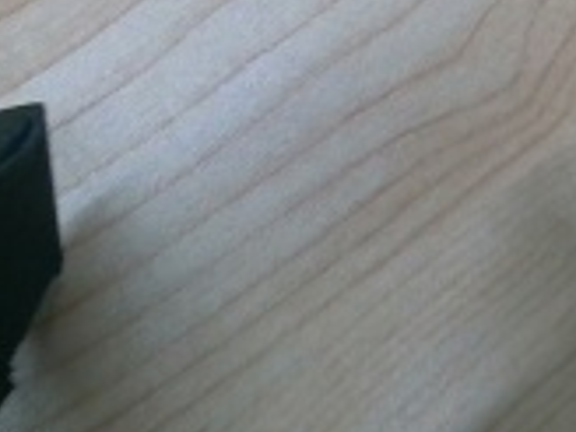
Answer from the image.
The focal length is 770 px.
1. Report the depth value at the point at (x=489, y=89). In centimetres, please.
Relative to the camera, the point at (x=489, y=89) sits at a depth of 11.1 centimetres.
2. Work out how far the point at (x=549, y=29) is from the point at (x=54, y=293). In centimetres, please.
The point at (x=549, y=29) and the point at (x=54, y=293) sit about 8.1 centimetres from each other.
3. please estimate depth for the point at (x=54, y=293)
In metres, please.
Looking through the camera, the point at (x=54, y=293) is about 0.101 metres away.
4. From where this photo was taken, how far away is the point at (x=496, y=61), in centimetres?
The point at (x=496, y=61) is at a depth of 11.2 centimetres.
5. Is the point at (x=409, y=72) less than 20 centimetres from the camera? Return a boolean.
true
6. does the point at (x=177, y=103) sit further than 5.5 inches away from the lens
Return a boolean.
false
